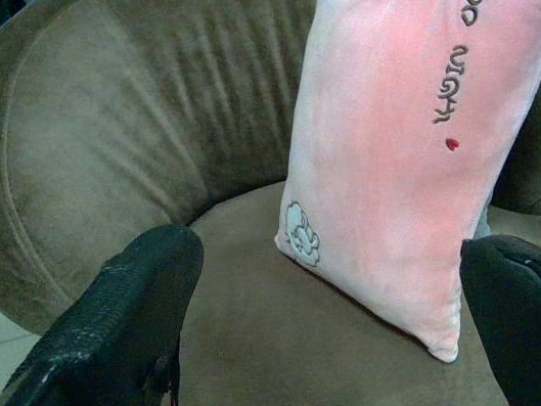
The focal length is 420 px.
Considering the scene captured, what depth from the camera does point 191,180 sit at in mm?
663

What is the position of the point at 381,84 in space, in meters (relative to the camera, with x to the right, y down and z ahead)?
(0.100, -0.106, 0.370)

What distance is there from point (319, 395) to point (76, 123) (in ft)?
1.394

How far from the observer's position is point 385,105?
1.223 ft

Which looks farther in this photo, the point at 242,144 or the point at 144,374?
the point at 242,144

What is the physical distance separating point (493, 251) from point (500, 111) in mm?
288

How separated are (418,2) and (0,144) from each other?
0.440 metres

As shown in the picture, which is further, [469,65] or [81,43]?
[81,43]

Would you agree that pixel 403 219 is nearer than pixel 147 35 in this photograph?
Yes

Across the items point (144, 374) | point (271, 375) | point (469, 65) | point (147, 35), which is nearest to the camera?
point (144, 374)

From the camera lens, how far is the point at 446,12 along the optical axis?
0.326m

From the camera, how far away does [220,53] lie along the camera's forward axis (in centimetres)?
61.7

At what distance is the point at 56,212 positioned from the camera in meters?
0.480

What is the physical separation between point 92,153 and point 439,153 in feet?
1.323

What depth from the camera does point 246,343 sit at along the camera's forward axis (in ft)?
1.643

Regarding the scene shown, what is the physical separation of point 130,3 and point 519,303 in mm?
623

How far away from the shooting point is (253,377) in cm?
47.2

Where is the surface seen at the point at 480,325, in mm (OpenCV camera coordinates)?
(47, 28, 90)

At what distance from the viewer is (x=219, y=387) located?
1.549 feet

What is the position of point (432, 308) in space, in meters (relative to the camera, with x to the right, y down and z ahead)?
(0.167, 0.109, 0.419)

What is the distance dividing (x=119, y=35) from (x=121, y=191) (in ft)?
0.681

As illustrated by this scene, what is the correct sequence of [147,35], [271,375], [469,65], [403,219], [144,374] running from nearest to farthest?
[144,374] < [469,65] < [403,219] < [271,375] < [147,35]

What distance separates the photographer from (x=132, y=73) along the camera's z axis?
0.575 m
